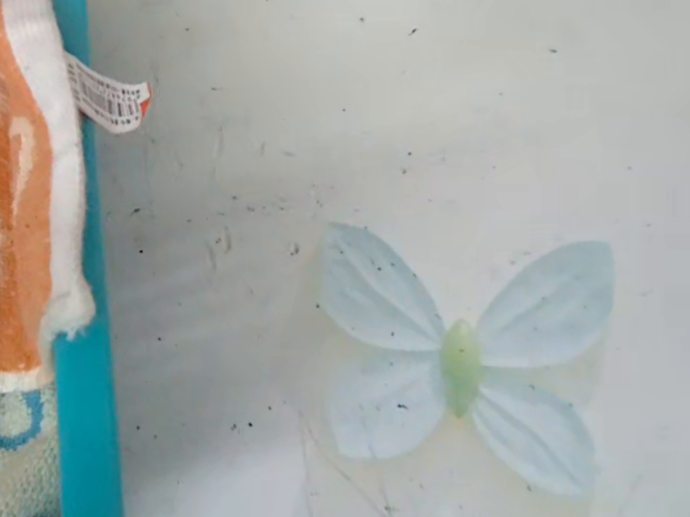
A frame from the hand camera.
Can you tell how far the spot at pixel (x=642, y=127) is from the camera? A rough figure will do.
31 centimetres.
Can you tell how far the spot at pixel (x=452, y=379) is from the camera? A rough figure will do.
27 centimetres.
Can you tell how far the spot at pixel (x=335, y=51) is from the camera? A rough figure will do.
31 centimetres.
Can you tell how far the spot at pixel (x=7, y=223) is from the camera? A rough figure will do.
22 centimetres.
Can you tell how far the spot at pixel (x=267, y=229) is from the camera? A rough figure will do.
28 centimetres.
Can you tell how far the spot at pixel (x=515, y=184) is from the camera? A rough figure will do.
30 centimetres.
